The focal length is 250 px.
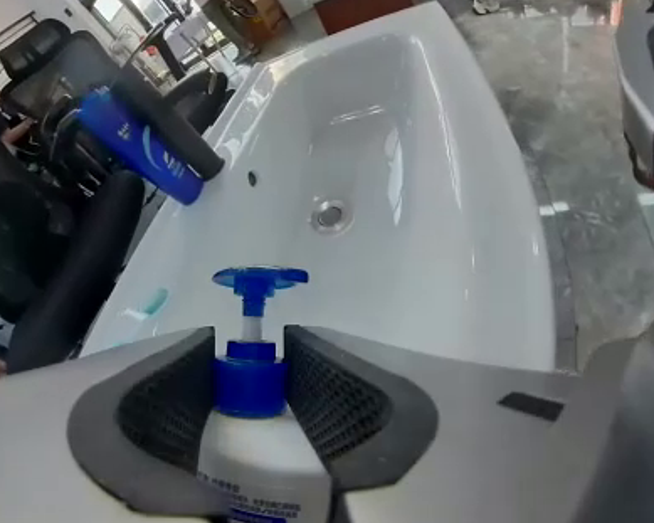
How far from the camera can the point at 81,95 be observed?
0.552 m

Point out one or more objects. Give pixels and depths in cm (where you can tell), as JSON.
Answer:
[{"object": "fallen bottle", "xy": [259, 459]}, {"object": "blue bottle", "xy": [143, 147], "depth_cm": 22.3}]

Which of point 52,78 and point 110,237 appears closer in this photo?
point 110,237

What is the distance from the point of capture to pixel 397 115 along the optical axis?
402mm

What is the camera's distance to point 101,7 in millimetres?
1780

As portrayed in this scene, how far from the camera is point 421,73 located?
0.277 metres

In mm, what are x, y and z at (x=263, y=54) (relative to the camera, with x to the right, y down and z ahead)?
(-611, -2455, 2313)

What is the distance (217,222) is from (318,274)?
6.15 inches

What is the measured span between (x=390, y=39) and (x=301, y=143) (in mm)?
242

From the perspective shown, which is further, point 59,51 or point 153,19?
point 153,19

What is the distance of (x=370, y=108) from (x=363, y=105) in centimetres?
1.4

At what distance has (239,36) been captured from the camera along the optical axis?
227.3 cm

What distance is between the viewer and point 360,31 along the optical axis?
37.4 cm

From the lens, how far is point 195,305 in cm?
24.3

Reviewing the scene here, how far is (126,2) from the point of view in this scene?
74.71 inches

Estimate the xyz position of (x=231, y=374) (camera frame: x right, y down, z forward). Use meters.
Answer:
(-0.035, 0.047, 0.096)

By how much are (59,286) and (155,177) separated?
0.332 metres

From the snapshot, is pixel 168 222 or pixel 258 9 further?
pixel 258 9
